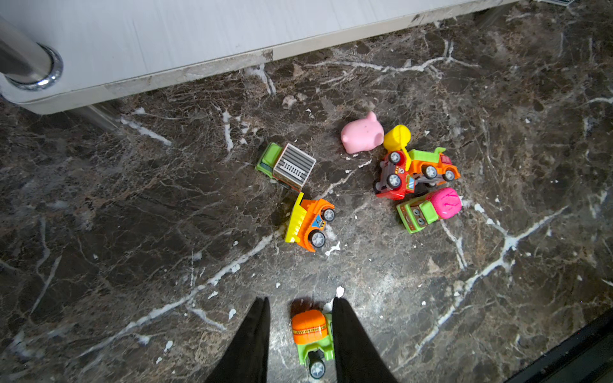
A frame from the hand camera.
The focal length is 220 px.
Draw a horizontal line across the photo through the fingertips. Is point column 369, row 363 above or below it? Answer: Below
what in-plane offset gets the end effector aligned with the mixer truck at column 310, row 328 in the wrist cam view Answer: Right by 0.8 cm / down by 9.0 cm
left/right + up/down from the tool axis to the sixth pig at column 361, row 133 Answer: Right by 5.9 cm / up by 3.6 cm
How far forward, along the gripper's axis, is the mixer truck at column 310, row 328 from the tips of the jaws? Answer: 4.6 cm
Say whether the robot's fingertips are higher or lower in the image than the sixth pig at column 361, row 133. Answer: Lower
